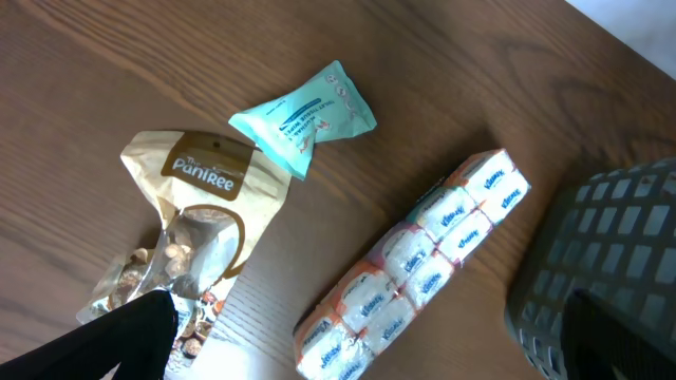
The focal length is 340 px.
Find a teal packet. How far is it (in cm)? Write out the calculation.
Pixel: (322, 114)
Opposite edges: (263, 150), (355, 89)
Size in pixels = √((355 − 263)² + (150 − 89)²) = 110 px
True size ≈ 11.4 cm
Distance from the camera = focal length × true size ÷ size in pixels = 340 × 11.4 ÷ 110 = 35.2 cm
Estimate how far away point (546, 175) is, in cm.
40.9
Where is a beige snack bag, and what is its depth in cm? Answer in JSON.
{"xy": [212, 184], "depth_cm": 31.1}
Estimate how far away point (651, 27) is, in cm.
40.6
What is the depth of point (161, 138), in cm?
32.9
